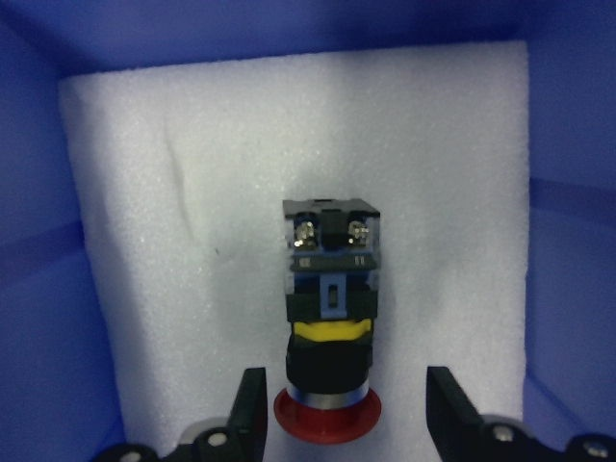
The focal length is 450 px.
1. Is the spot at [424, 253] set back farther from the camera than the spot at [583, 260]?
yep
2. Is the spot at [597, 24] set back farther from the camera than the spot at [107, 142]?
nope
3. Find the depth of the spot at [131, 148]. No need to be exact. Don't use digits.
sixteen centimetres
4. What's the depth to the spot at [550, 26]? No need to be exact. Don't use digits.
fifteen centimetres
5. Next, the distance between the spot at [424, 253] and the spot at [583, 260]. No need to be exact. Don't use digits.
five centimetres
